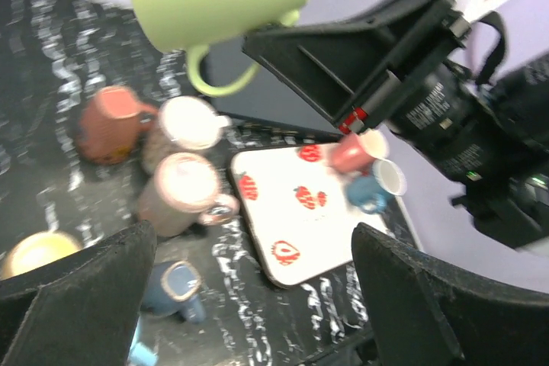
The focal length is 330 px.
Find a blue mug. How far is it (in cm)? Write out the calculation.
Location: (372, 188)
Opposite edges: (356, 206), (399, 168)
Span in pixels = √((399 - 356)² + (206 - 168)²) = 57 px
Real span ≈ 12.0 cm
Depth = focal length · real span / span in pixels = 330 · 12.0 / 57 = 69.5 cm
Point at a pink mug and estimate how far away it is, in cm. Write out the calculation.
Location: (364, 148)
Opposite edges: (329, 164), (385, 137)
Span in pixels = √((385 - 329)² + (164 - 137)²) = 62 px
Real span ≈ 13.1 cm
Depth = focal length · real span / span in pixels = 330 · 13.1 / 62 = 69.7 cm
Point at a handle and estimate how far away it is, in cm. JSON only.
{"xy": [224, 210], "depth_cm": 46.5}
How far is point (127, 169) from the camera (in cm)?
50.5
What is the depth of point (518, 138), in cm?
22.1
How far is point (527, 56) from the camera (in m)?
0.653
